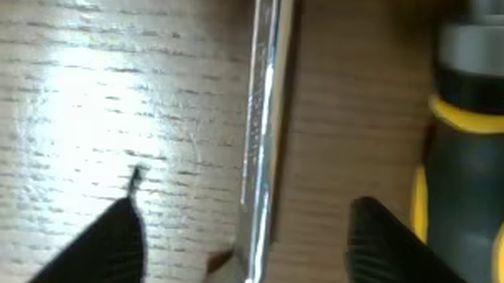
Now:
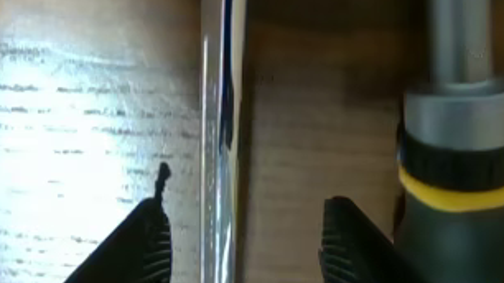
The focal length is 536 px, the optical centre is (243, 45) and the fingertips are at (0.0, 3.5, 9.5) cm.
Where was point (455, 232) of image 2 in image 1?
[480, 151]
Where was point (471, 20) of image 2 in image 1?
out of view
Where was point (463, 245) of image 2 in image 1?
[487, 164]
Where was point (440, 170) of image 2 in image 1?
[470, 94]
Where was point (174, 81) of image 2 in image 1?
[226, 7]
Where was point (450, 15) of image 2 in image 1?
out of view
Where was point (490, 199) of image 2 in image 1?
out of view
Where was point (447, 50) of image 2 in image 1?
out of view
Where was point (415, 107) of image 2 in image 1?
[451, 36]
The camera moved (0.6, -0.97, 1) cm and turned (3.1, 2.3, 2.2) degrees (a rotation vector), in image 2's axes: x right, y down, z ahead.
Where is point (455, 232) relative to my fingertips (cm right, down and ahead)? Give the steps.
In image 1: (480, 151)
Lens distortion: small
Corrected for the turn = (480, 151) rotated by (-3.1, -2.3, -2.2) degrees = (462, 171)
Disparity in y = 171 - 232 = -61 px
Pixels from centre = 171 - 45 = 126 px
Depth = (focal length × move down - pixels from centre × move ahead) / disparity = (536 × (-0.97) - 126 × 1) / (-61) = (-519.92 - 126) / (-61) = -645.92 / (-61) = 10.6 cm
Right of the camera = (x - centre x) × depth / focal length = (455 - 243) × 10.6 / 536 = 4.2 cm
Down from the camera = (y - centre y) × depth / focal length = (232 - 45) × 10.6 / 536 = 3.7 cm
Offset = (right, down, depth) - fingertips = (4.2, 3.7, 10.6) - (0.0, 3.5, 9.5) = (4.2, 0.2, 1.1) cm
Would closing now pinch that exact spot? maybe
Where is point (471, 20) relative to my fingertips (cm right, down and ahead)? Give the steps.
In image 1: out of view, so can't triangulate
Depth ≈ 10.1 cm
Right of the camera = (x - centre x) × depth / focal length = (471 - 243) × 10.1 / 536 = 4.3 cm
Down from the camera = (y - centre y) × depth / focal length = (20 - 45) × 10.1 / 536 = -0.5 cm
Offset = (right, down, depth) - fingertips = (4.3, -0.5, 10.1) - (0.0, 3.5, 9.5) = (4.3, -4.0, 0.6) cm
Would closing now pinch that exact spot? no
